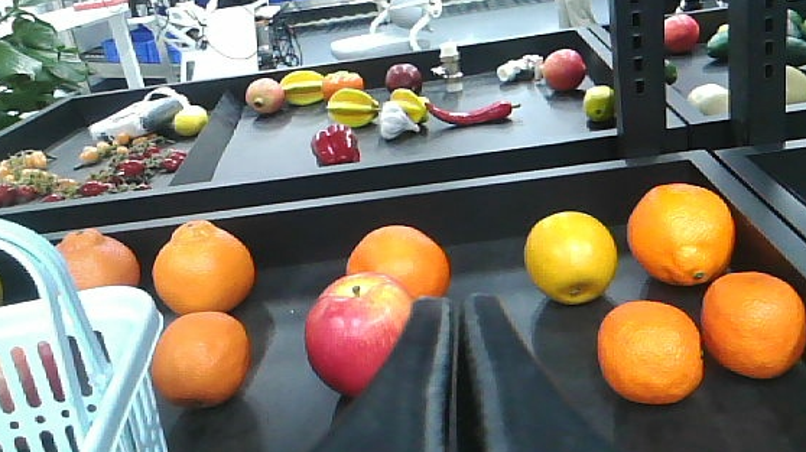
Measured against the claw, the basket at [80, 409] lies left.
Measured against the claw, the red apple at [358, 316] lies left.
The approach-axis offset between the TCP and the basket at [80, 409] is 18.3 centimeters.
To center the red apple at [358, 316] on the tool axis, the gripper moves 6.9 centimeters to the left and 22.8 centimeters down.
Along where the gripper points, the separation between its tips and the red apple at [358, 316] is 36.9 centimeters.
